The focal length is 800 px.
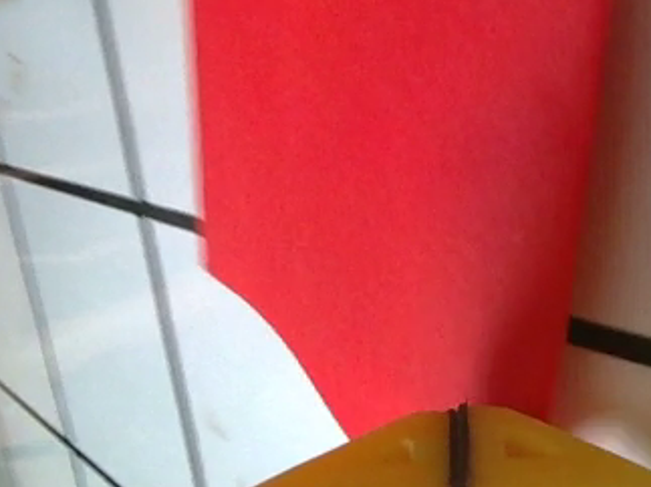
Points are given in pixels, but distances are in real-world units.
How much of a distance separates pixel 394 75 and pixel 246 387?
9.0 centimetres

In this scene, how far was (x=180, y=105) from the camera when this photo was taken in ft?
0.524

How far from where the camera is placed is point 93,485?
292 millimetres

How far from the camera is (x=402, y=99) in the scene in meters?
0.106

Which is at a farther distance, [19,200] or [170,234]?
[19,200]

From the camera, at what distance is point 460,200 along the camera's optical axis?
0.102m

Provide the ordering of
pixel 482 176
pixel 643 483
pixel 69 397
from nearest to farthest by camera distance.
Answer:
pixel 643 483
pixel 482 176
pixel 69 397

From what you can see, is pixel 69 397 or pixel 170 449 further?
pixel 69 397

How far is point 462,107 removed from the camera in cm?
9.7

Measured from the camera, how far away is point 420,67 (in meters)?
0.101

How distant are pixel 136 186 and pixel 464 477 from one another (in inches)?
5.20

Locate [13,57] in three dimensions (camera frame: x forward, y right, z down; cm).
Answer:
(22.8, -8.5, -5.2)

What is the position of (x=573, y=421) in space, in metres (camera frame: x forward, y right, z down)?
(0.102, 0.032, 0.023)

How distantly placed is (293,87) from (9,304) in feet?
0.717

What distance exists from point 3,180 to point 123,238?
0.290ft

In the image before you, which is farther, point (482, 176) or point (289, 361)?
point (289, 361)

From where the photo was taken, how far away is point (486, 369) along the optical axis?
108 millimetres

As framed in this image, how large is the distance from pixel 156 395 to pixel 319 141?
4.60 inches

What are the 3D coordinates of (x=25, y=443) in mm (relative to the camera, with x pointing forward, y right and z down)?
(357, -121, 81)

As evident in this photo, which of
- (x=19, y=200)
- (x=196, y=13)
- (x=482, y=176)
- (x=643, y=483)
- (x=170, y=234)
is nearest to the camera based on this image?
(x=643, y=483)

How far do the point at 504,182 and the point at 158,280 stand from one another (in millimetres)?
117

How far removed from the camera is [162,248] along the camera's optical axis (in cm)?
18.7

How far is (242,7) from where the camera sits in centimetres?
12.9
